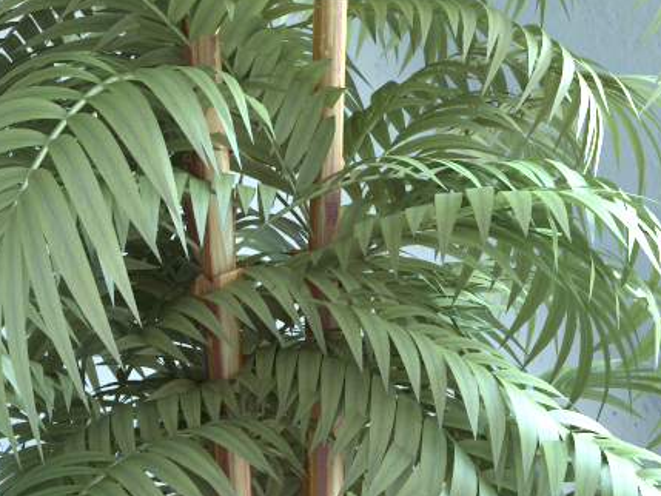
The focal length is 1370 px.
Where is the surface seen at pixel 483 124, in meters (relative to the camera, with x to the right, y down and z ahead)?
(0.13, -0.10, 1.12)

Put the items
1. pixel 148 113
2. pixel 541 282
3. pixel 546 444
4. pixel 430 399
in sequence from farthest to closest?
pixel 541 282, pixel 430 399, pixel 546 444, pixel 148 113

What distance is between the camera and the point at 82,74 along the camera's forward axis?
2.57 ft

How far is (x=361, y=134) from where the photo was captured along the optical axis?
108 cm

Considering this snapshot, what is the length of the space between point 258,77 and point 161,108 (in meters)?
0.07

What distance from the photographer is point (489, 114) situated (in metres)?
1.09

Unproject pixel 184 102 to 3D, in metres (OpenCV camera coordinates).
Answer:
(-0.08, -0.08, 0.76)

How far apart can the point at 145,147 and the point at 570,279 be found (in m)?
0.36

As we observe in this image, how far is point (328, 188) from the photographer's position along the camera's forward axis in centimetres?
96

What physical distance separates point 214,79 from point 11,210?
0.79 ft

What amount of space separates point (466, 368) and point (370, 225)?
111mm

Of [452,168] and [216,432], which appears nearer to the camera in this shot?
[216,432]

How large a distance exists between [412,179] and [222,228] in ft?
0.48

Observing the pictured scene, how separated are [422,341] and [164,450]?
0.57 feet

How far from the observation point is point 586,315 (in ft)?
3.33

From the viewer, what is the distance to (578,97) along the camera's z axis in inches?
42.6

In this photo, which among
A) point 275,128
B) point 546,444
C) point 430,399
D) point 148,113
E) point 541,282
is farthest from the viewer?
point 541,282

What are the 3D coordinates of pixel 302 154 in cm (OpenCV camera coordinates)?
(-2, -7, 96)

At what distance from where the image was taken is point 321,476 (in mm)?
987

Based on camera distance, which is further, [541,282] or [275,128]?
[541,282]

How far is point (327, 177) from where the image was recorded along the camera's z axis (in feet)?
3.09

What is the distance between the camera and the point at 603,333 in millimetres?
1003

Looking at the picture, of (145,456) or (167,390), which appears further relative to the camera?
(167,390)
